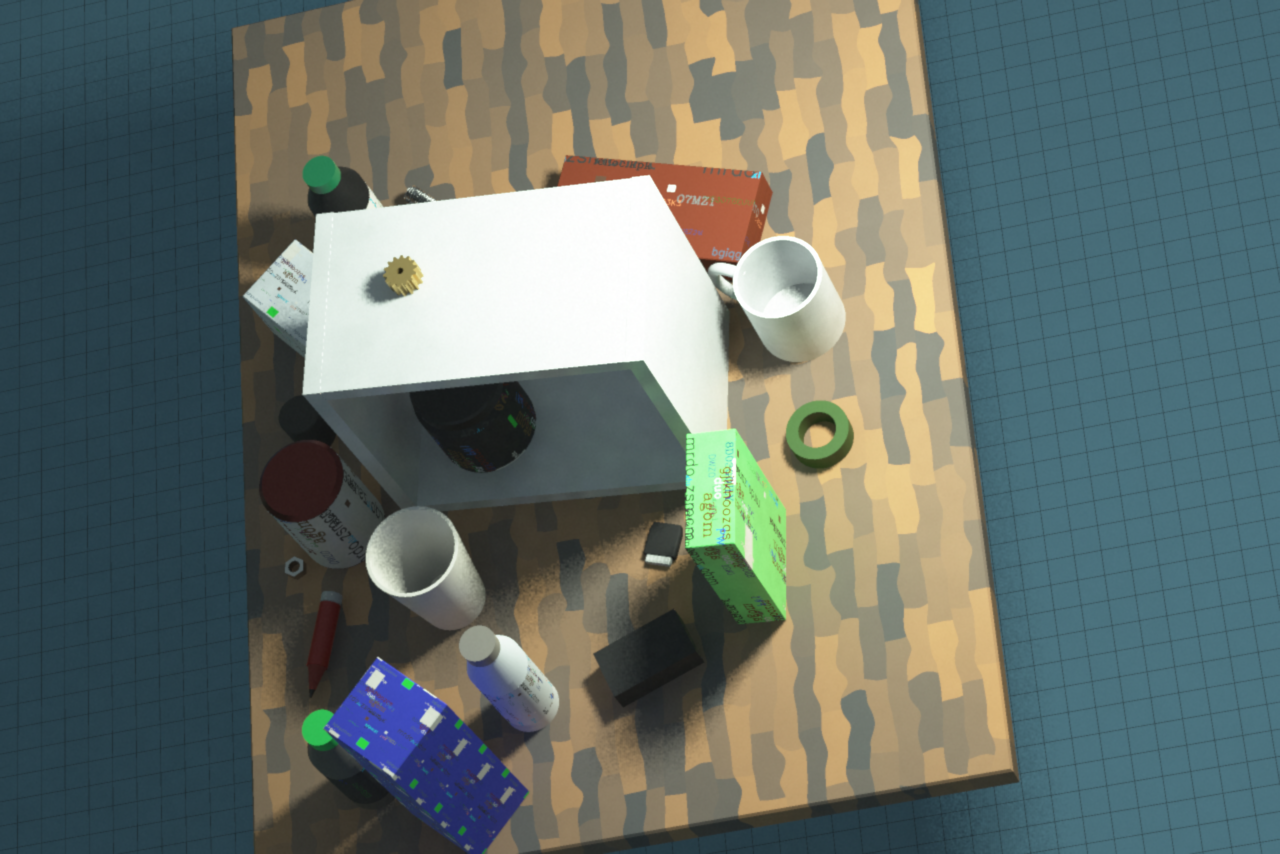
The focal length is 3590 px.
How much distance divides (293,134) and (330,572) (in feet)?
1.438

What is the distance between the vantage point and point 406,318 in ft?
9.278

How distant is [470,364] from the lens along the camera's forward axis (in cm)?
279.3

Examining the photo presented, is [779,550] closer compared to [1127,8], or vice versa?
[779,550]

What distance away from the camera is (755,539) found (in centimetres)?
282.2

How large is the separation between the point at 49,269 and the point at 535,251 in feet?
5.289

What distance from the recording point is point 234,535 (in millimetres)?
4076

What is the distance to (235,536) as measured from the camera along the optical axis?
13.369ft

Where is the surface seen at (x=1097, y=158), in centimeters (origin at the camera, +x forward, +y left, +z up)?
(396.3, -50.5, 29.7)

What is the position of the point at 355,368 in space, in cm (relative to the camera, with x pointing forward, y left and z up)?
(282.2, 22.4, 4.6)

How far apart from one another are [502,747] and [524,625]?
10.7 cm

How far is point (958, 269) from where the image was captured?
395.4 centimetres

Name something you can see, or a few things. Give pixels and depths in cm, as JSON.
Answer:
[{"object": "box", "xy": [426, 758], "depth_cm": 273.3}]

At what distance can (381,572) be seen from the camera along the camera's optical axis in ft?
9.586

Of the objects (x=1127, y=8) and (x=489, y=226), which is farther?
(x=1127, y=8)

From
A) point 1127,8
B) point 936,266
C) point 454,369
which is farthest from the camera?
point 1127,8

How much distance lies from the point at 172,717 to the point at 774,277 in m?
1.268

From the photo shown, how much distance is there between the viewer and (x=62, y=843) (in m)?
3.973
